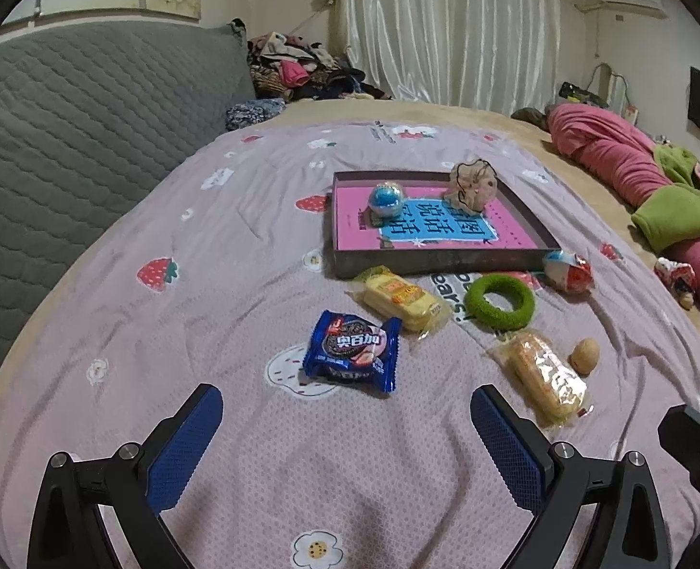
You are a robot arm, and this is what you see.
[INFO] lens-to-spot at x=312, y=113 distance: 113.5 cm.
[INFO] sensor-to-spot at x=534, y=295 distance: 30.2 cm.
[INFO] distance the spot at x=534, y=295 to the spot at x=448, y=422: 20.1 cm.
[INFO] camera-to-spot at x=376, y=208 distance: 39.8 cm.
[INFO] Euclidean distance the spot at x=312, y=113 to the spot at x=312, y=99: 61.1 cm.
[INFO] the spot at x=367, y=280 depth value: 29.8 cm.
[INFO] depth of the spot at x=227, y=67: 105.6 cm.
